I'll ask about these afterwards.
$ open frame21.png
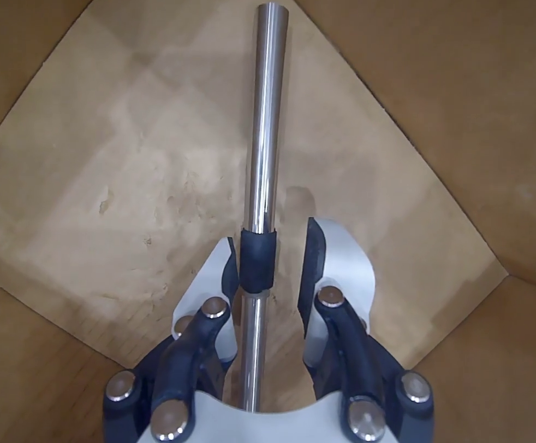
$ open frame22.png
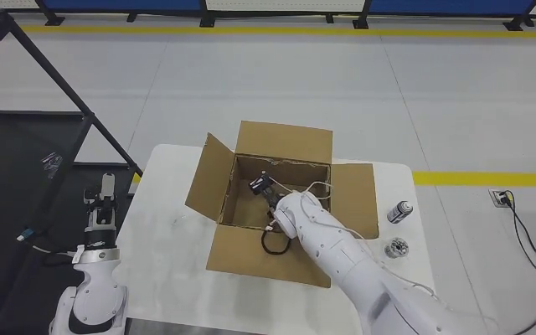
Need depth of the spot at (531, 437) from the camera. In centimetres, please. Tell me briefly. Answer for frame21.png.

Depth: 11.7 cm.

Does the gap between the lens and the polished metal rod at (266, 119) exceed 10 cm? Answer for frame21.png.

Yes.

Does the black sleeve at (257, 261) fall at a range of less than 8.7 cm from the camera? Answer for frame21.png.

No.

